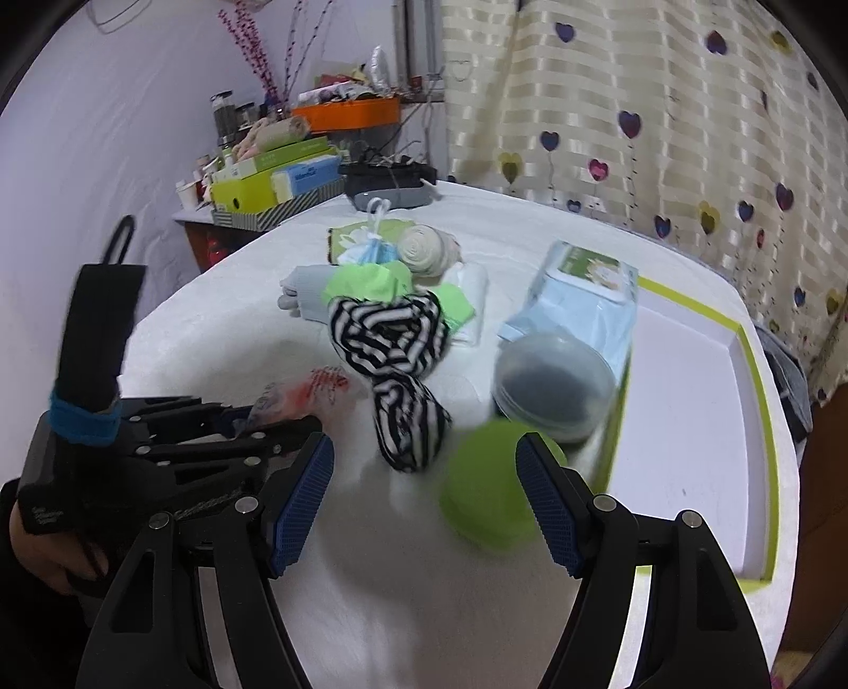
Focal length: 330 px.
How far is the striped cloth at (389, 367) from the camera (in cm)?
19.9
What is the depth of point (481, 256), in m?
0.370
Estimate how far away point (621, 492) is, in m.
0.162
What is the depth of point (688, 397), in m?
0.207
